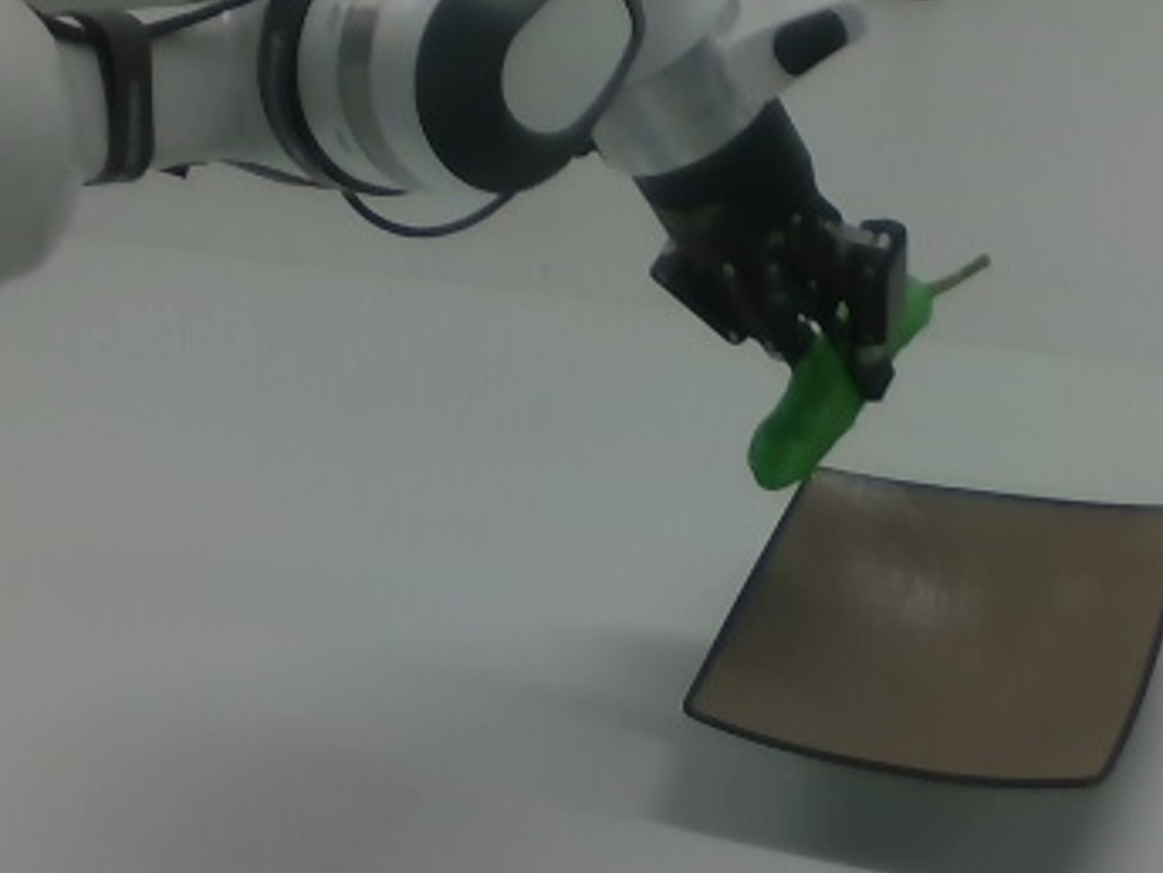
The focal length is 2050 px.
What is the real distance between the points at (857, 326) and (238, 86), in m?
0.311
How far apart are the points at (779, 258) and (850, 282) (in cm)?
4.8
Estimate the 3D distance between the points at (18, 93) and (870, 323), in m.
0.441
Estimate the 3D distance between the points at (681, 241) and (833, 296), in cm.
8.2
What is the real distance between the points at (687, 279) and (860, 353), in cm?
9.0
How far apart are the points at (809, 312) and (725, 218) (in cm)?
7.8
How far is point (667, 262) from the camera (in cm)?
98.6
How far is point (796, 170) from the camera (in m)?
0.907
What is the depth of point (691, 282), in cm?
99.0
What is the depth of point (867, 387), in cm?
98.8
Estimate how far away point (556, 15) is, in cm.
77.0
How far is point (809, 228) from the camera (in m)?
0.917
